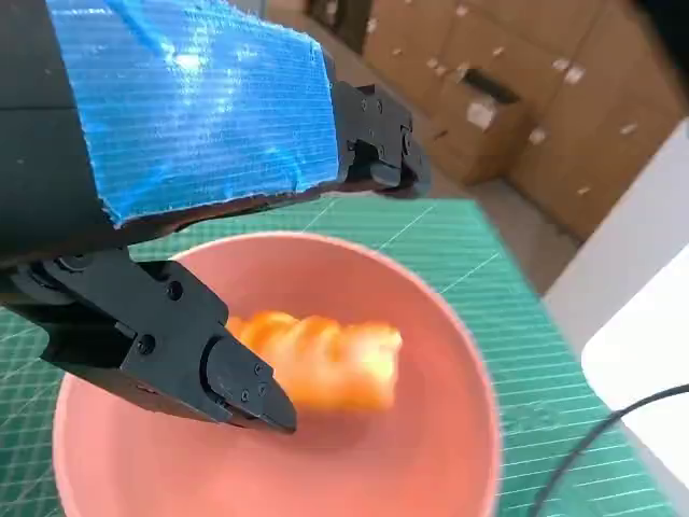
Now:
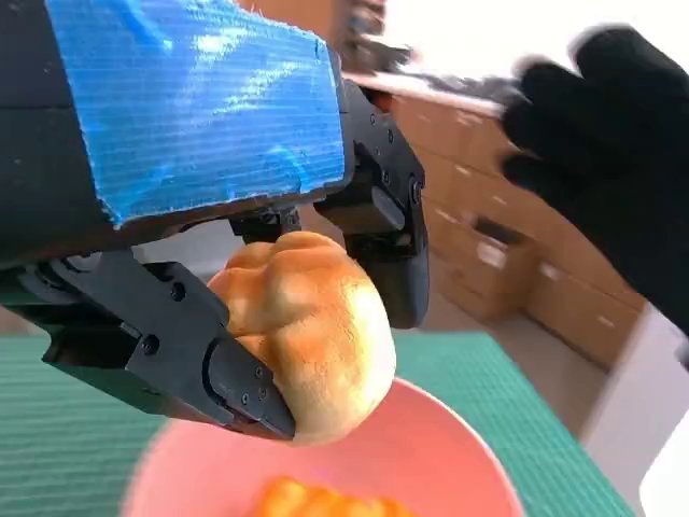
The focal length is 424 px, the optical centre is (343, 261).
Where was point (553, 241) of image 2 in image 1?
[547, 102]
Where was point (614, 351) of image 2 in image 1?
[585, 218]
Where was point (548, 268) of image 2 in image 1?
[534, 131]
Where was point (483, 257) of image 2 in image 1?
[470, 118]
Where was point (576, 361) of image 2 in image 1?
[548, 226]
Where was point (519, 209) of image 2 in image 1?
[516, 63]
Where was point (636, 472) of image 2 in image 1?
[584, 327]
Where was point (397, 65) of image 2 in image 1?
out of view
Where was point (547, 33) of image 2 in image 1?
out of view
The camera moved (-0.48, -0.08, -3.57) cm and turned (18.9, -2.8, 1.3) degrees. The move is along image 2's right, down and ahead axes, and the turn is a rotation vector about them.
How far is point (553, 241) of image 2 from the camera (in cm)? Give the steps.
In image 1: (547, 102)
Lens distortion: small
Corrected for the turn = (547, 102) rotated by (-18.9, 2.8, -1.3) degrees = (557, 242)
Shift in x = 557 - 553 = 4 px, too small to triangulate
Estimated depth ≈ 179.0 cm
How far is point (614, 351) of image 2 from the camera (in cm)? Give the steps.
In image 1: (585, 218)
Lens distortion: small
Corrected for the turn = (585, 218) rotated by (-18.9, 2.8, -1.3) degrees = (619, 354)
Shift in x = 619 - 614 = 5 px, too small to triangulate
Estimated depth ≈ 161.9 cm
